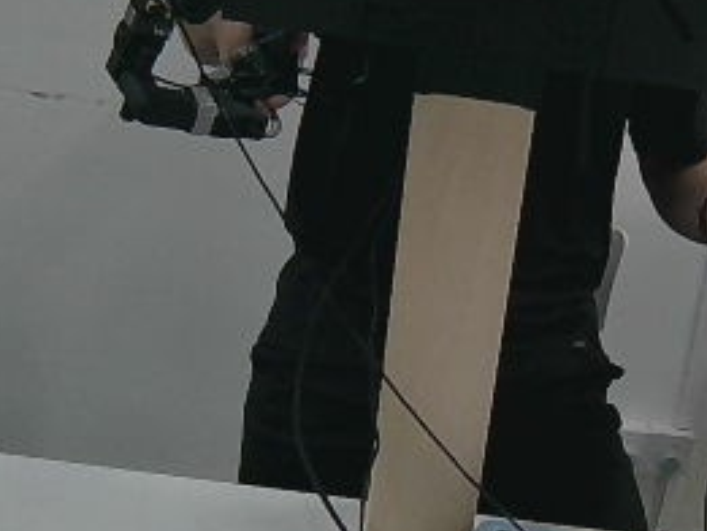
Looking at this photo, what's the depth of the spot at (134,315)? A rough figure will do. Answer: Approx. 2.5 m
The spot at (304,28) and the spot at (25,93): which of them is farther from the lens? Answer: The spot at (25,93)
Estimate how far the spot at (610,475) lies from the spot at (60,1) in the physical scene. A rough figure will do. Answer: Approx. 1.4 m
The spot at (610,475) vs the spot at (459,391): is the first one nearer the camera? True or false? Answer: False
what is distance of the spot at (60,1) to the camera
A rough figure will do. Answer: Approx. 2.3 m
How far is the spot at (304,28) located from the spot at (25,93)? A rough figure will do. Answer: Approx. 1.5 m
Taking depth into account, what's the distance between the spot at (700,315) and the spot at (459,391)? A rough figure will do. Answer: Approx. 1.4 m
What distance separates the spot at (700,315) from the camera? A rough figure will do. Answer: Approx. 2.4 m
